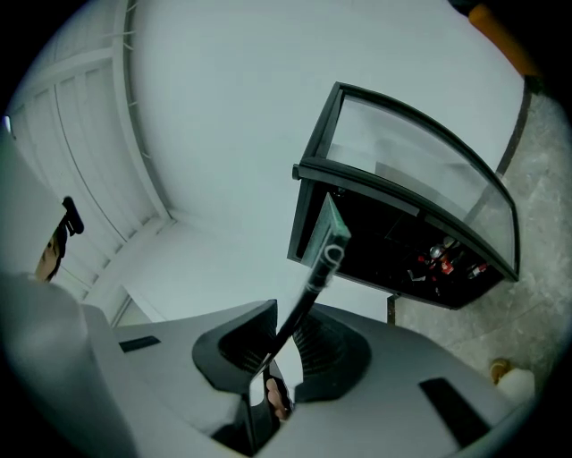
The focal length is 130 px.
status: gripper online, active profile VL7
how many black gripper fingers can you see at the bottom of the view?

there are two black gripper fingers.

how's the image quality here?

a bit soft, with dark fisheye corners

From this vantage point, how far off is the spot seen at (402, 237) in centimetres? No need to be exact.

The camera sees the spot seen at (402, 237) at a depth of 56 centimetres.

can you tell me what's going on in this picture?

a gripper is holding a thin dark-handled tool in front of a black-framed glass cabinet with some red and shiny items inside, in a room with white walls.

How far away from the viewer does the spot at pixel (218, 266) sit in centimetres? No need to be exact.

The z-distance from the camera to the spot at pixel (218, 266) is 111 centimetres.

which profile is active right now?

the active profile is VL7.

